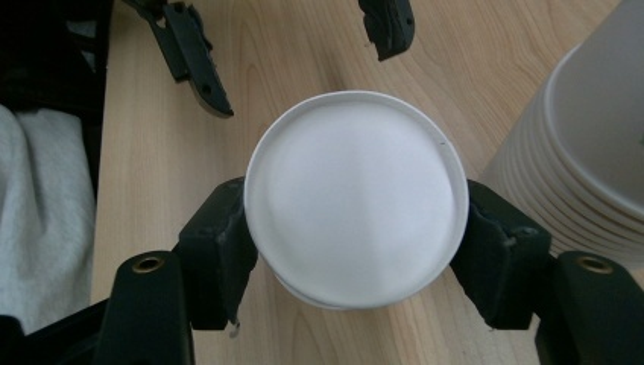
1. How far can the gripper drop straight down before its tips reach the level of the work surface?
Roughly 83 mm
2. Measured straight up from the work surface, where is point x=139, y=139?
Roughly 0 mm
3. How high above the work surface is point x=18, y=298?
Roughly 25 mm
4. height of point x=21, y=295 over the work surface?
Roughly 25 mm
